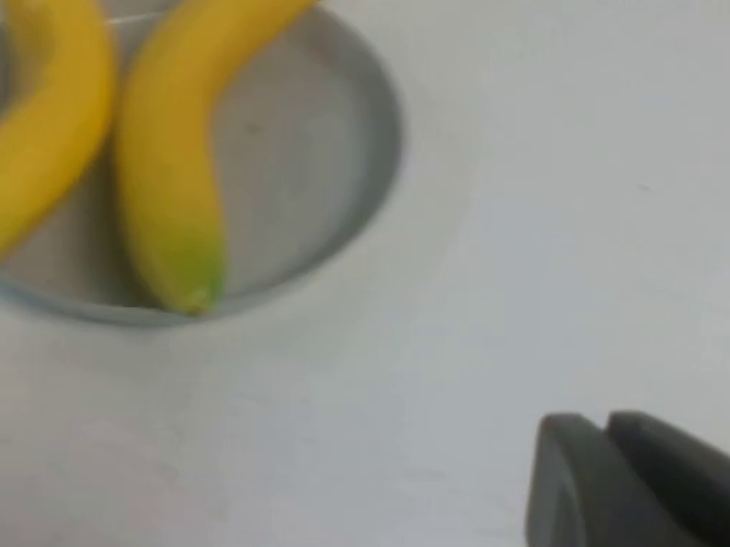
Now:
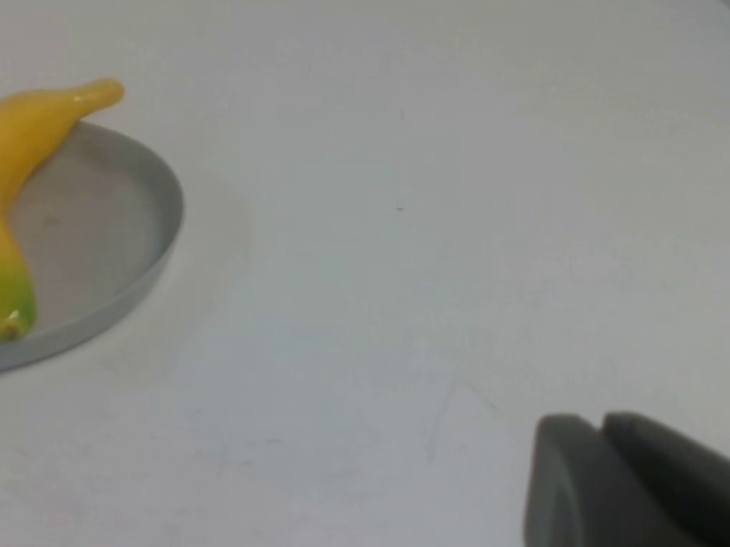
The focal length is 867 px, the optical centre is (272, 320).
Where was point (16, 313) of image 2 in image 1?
[203, 291]
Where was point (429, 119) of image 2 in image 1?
[722, 68]
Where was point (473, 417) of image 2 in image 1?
hidden
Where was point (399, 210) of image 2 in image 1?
[655, 203]
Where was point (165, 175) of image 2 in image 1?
[394, 100]
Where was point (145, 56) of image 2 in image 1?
out of view
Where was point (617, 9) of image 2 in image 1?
out of view
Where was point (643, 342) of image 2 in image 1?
out of view
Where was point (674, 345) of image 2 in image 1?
out of view
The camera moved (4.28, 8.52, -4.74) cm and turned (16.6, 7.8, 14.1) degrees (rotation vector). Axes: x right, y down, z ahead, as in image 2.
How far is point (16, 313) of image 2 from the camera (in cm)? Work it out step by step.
Match in image 1: (203, 291)
Lens distortion: small
Corrected for the turn = (203, 291) rotated by (-16.6, -7.8, -14.1) degrees = (105, 581)
Shift in y = 581 − 313 = 268 px
Pixels from centre = 581 − 320 = 261 px
Depth = (focal length × move down − pixels from centre × move ahead) ÷ shift = (867 × 8.52 − 261 × (-4.74)) ÷ 268 = (7386.84 − (-1237.14)) ÷ 268 = 8623.98 ÷ 268 = 32.2 cm
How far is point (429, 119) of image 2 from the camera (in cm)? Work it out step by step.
Match in image 1: (722, 68)
Lens distortion: small
Corrected for the turn = (722, 68) rotated by (-16.6, -7.8, -14.1) degrees = (526, 253)
Shift in y = 253 − 119 = 134 px
Pixels from centre = 253 − 320 = -67 px
Depth = (focal length × move down − pixels from centre × move ahead) ÷ shift = (867 × 8.52 − (-67) × (-4.74)) ÷ 134 = (7386.84 − 317.58) ÷ 134 = 7069.26 ÷ 134 = 52.8 cm
